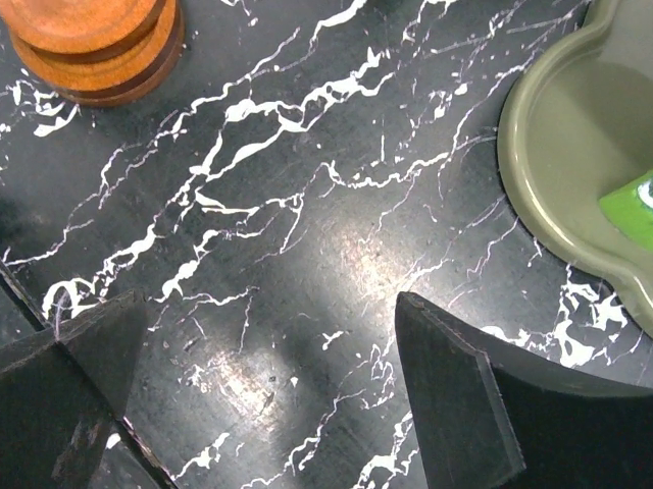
**Along the direction of approach, how far does the wooden saucer at (91,30) lie ahead of the tips? Use a full sentence.**
The approach depth from the fingertips to the wooden saucer at (91,30) is about 19.2cm.

**How far must I translate sideways so my jaws align with the wooden saucer at (91,30)? Use a full sentence.**
Taken left-right from the claw, the wooden saucer at (91,30) is located 11.1cm left.

